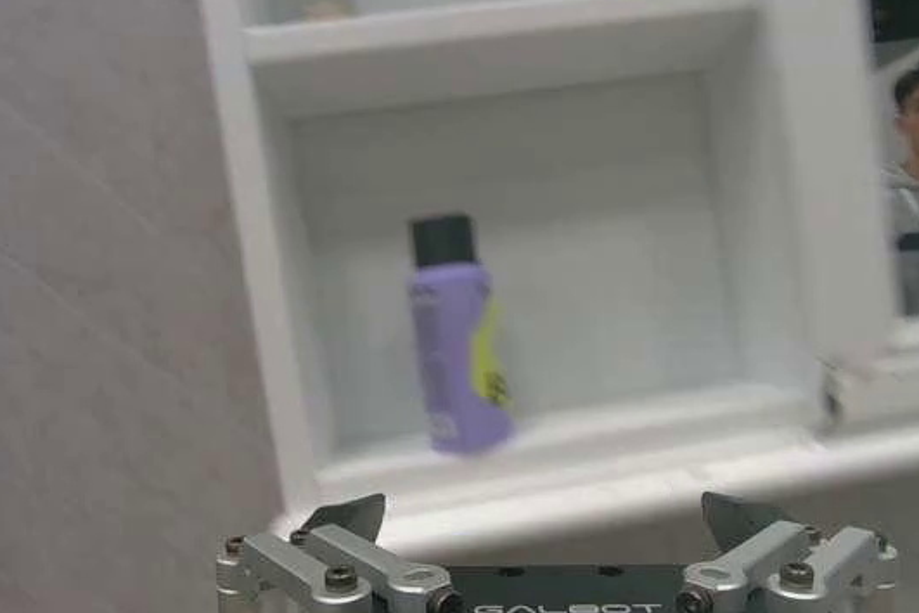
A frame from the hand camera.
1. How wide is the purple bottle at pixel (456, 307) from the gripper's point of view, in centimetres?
4.4cm
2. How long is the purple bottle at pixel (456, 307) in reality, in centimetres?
12.7cm
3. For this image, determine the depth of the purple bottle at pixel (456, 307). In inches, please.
14.2in
